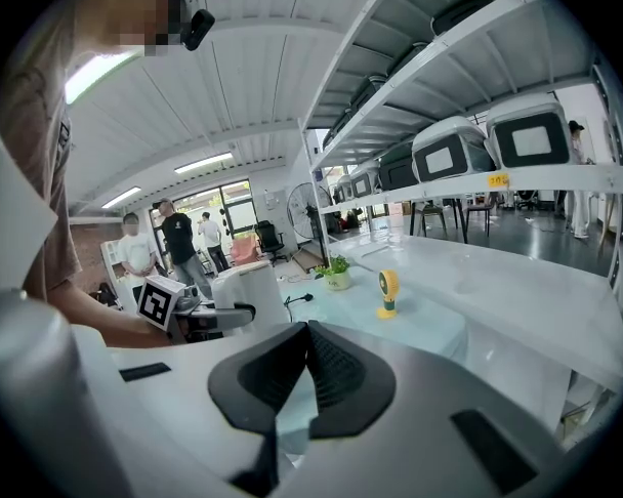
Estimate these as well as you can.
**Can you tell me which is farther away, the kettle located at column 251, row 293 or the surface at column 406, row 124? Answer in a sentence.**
When the kettle located at column 251, row 293 and the surface at column 406, row 124 are compared by camera distance, the farther is the surface at column 406, row 124.

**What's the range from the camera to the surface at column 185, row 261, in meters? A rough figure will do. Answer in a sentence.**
The surface at column 185, row 261 appears at a camera distance of 1.82 m.

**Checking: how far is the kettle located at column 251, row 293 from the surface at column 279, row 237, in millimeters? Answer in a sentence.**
The distance of the kettle located at column 251, row 293 from the surface at column 279, row 237 is about 3994 mm.

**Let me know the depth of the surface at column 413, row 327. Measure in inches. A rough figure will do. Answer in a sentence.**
In camera coordinates, the surface at column 413, row 327 has a depth of 14 in.

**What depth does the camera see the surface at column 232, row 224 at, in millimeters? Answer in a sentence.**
The surface at column 232, row 224 has a depth from the camera of 4004 mm.

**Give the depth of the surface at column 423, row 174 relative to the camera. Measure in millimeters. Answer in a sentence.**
The surface at column 423, row 174 lies at roughly 553 mm from the camera.

